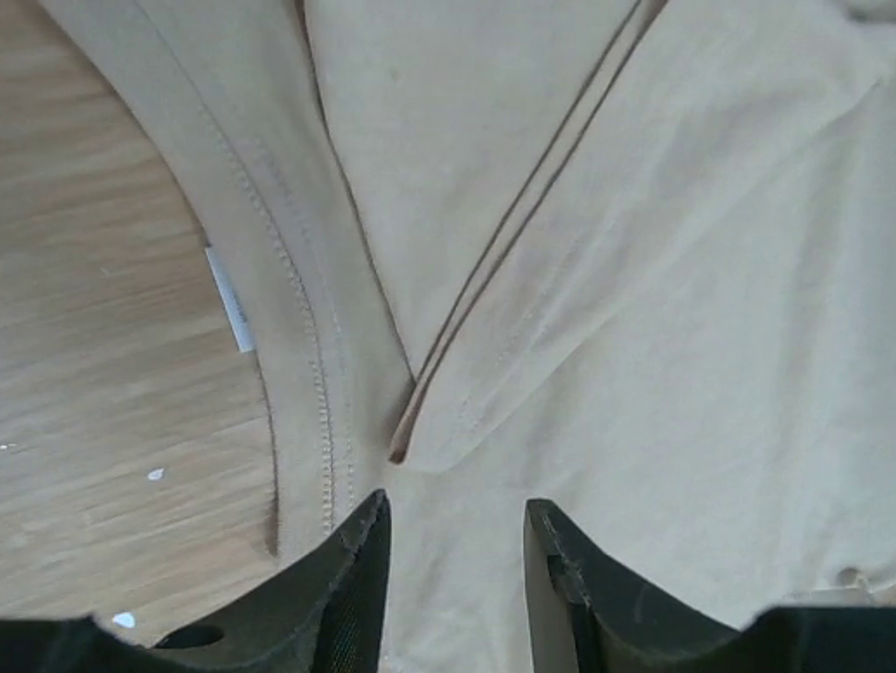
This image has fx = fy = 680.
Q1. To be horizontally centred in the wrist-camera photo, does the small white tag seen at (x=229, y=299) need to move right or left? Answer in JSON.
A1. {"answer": "right"}

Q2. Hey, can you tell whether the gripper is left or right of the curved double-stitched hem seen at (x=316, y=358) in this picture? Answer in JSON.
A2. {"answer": "right"}

